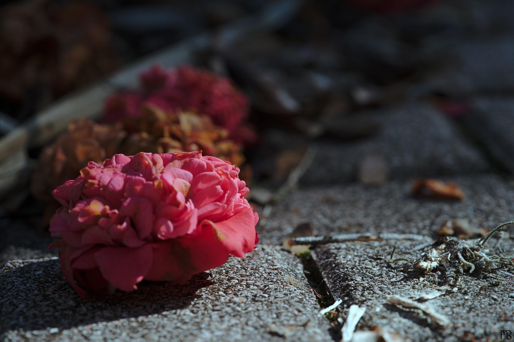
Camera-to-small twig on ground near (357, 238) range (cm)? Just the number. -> 29.0
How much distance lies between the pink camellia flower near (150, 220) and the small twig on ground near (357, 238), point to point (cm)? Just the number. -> 9.6
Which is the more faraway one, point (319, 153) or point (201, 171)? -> point (319, 153)
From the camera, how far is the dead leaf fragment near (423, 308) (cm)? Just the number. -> 23.6
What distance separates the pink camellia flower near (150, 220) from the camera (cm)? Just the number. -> 23.5
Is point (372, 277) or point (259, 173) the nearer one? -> point (372, 277)
